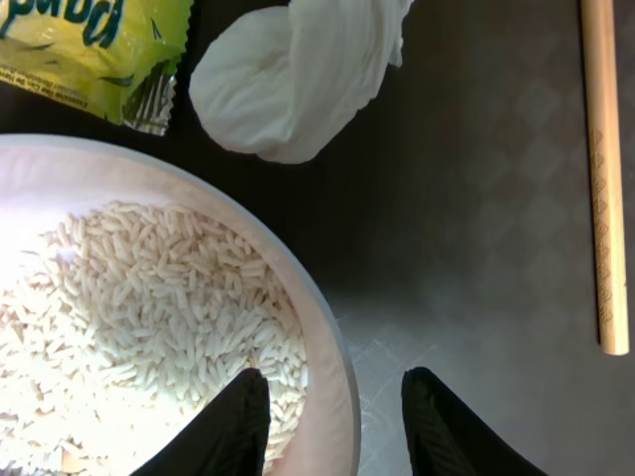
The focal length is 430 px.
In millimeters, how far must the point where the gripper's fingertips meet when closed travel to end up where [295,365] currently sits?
24

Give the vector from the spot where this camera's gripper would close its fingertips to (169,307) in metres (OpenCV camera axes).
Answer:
(-0.042, -0.015, 0.022)

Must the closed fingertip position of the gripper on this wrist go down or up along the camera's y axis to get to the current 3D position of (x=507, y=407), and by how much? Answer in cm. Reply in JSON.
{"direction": "down", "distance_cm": 2.3}

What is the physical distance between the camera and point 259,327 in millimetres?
117

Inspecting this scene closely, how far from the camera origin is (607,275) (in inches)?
5.24

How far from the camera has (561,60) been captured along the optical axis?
0.411 ft

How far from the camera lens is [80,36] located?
0.370 ft

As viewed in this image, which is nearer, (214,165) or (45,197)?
(45,197)

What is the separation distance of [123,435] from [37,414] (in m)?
0.02

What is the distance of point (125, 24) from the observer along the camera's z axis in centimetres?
11.3

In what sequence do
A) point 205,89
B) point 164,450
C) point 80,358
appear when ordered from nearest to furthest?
1. point 164,450
2. point 205,89
3. point 80,358

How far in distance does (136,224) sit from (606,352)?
152 millimetres

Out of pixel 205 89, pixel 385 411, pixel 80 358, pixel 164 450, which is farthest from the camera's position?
pixel 385 411

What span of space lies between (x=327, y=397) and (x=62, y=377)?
0.236 ft

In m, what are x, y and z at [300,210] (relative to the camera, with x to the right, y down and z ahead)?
(-0.005, -0.008, 0.127)

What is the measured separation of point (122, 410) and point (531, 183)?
0.14 meters

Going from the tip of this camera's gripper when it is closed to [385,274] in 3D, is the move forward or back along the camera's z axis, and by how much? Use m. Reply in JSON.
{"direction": "forward", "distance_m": 0.036}

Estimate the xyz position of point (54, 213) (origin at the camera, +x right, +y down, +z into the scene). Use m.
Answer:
(-0.067, -0.006, 0.112)

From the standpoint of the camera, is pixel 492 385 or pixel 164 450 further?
pixel 492 385

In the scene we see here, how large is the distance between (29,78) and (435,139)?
0.348ft

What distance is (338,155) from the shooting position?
0.13m

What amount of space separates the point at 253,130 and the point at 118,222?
0.05 m

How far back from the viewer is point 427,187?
0.13 meters

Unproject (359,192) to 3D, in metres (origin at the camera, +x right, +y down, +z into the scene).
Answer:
(0.012, -0.014, 0.128)

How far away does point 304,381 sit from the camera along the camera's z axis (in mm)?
118

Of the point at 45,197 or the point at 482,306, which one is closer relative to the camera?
the point at 45,197

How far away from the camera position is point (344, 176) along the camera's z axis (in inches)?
4.99
